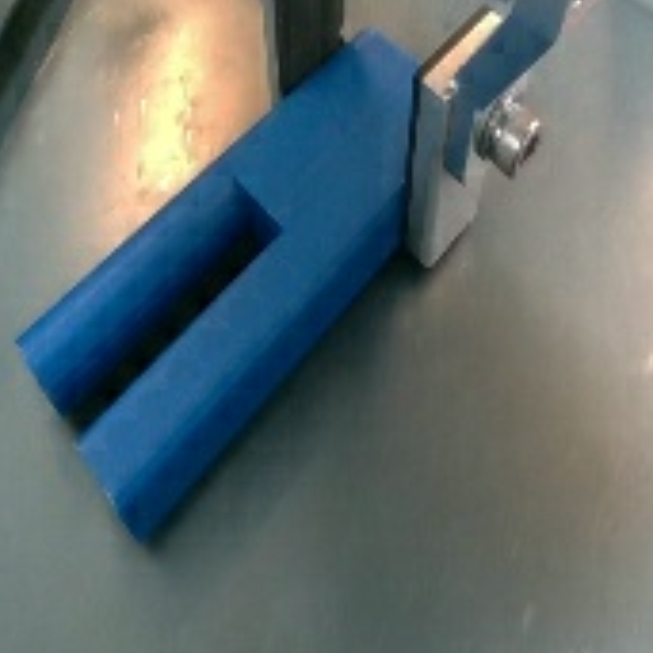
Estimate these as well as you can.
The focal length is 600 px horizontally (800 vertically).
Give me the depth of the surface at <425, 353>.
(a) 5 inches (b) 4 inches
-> a
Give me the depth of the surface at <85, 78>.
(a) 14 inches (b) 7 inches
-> b
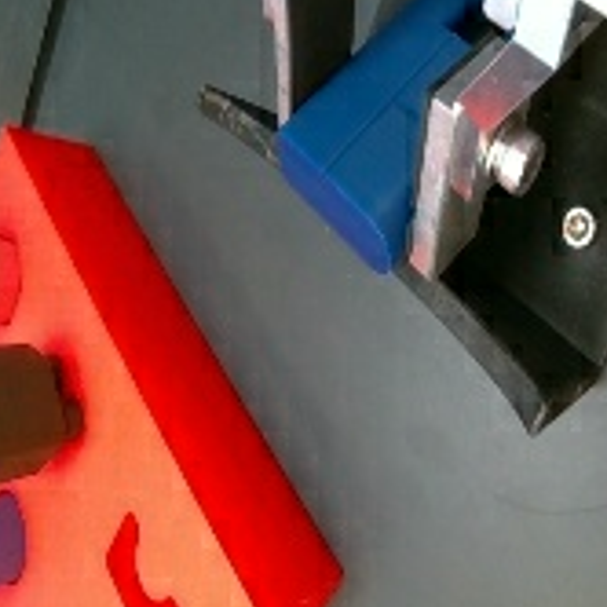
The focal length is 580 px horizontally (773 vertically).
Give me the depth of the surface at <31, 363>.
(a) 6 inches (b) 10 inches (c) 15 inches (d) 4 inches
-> b
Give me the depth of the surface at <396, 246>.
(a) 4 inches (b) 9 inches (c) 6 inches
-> c
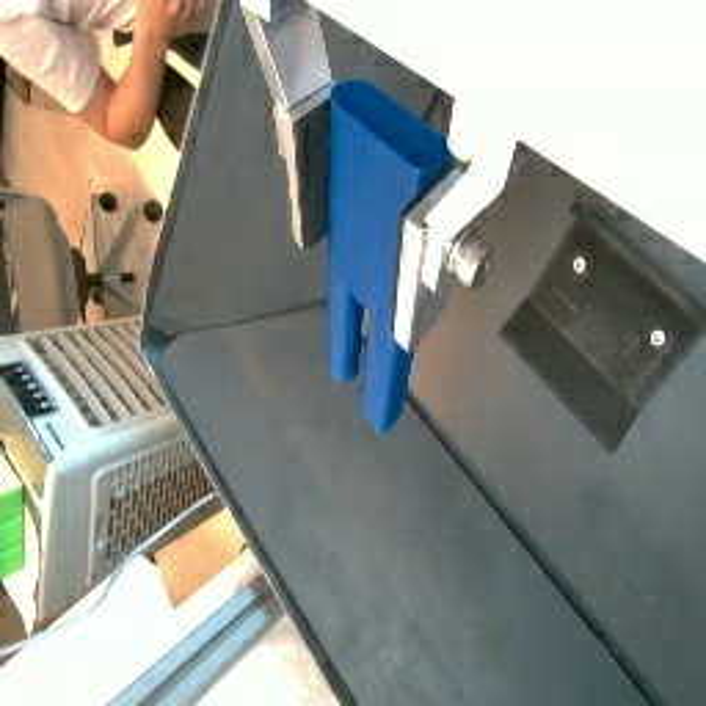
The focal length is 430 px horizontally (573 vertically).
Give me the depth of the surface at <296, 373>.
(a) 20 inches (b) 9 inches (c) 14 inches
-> a
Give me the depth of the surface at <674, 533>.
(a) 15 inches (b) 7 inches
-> a
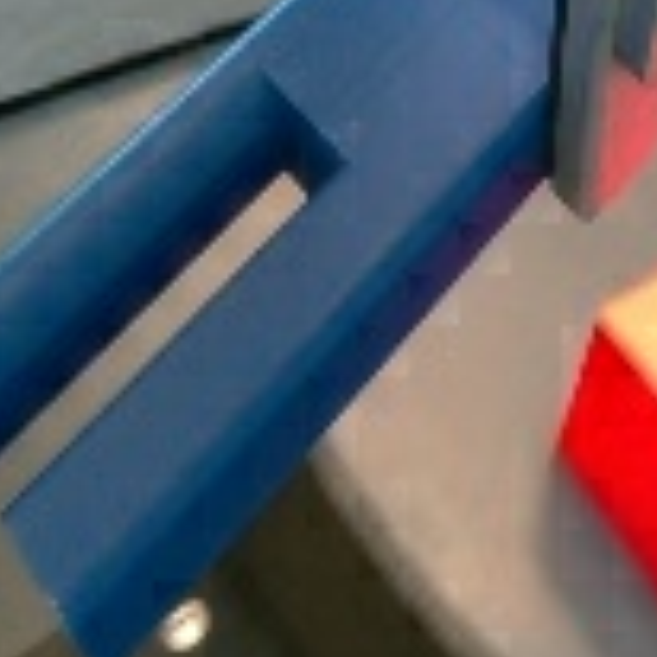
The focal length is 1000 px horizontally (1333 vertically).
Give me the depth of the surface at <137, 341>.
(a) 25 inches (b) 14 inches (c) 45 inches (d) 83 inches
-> b
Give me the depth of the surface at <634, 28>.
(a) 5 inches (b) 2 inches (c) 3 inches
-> a
